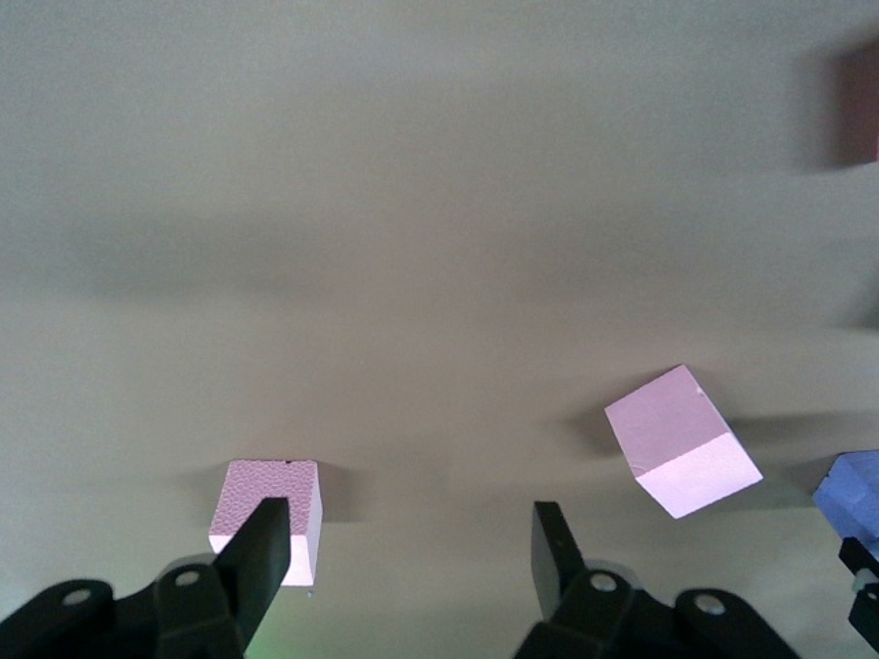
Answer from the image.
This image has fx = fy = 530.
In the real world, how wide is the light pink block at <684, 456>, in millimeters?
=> around 60 millimeters
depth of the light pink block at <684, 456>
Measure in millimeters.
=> around 308 millimeters
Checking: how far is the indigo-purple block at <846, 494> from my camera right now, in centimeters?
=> around 41.3 centimeters
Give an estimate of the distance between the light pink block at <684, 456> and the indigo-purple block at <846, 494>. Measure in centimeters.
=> around 21.1 centimeters
